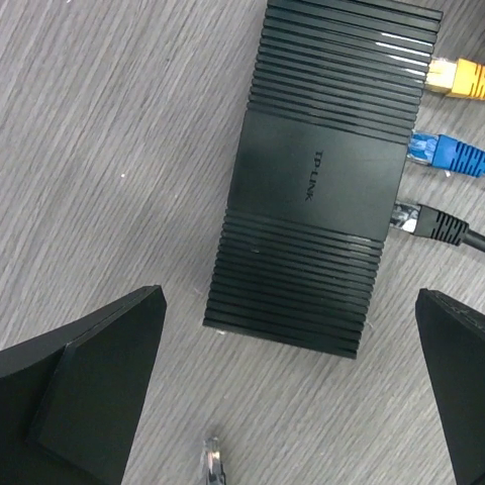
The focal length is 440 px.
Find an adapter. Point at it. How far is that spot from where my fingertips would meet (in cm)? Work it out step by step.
Where the fingertips would meet: pixel (287, 297), depth ~ 14.9 cm
Adapter: pixel (346, 50), depth ~ 16.2 cm
Forward = object depth - fingertip depth = 16.2 - 14.9 = 1.3 cm
Right of the fingertips ~ 2.2 cm
Down from the fingertips ~ -9.0 cm
Straight-line distance = sqrt(forward**2 + right**2 + down**2) = sqrt(1.3**2 + 2.2**2 + (-9.0)**2) = 9.4 cm
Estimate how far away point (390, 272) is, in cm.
20.2
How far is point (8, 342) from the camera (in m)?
0.21
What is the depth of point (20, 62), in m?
0.19
